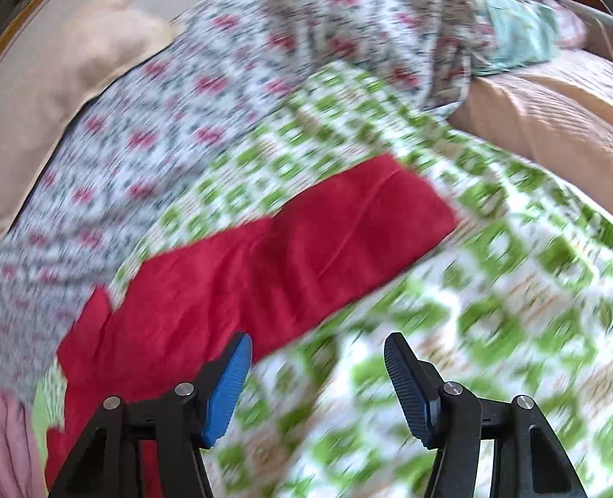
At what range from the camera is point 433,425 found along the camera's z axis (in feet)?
0.185

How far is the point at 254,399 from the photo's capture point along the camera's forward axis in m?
0.197

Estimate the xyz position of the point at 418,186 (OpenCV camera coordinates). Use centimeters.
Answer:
(9.0, -5.1, 19.7)

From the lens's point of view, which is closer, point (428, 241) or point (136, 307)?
point (428, 241)

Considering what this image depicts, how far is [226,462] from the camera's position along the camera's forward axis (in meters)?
0.171

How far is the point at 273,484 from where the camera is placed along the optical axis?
14.3 cm

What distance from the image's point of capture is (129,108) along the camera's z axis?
33.5 cm

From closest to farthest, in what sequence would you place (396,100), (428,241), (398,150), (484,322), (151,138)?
1. (484,322)
2. (428,241)
3. (398,150)
4. (396,100)
5. (151,138)

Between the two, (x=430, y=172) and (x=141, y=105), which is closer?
(x=430, y=172)

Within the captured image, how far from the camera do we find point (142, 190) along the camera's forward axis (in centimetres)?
37.8

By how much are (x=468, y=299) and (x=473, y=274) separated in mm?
18

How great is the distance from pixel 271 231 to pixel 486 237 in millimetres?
196

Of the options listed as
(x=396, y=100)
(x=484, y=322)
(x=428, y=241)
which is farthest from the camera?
(x=396, y=100)

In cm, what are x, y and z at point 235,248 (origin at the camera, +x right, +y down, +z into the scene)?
(-7.5, -0.1, 27.4)

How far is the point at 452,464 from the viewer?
39 millimetres

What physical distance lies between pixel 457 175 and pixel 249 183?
267mm

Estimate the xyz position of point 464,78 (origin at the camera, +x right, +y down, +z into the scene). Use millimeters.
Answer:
(250, -283, 308)

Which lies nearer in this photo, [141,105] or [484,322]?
[484,322]

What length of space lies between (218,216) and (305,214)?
17.9 centimetres

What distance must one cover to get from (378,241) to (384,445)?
14.2cm

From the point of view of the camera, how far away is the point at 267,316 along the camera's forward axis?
0.694 feet

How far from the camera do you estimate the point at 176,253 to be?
10.82 inches

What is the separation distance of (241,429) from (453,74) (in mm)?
542
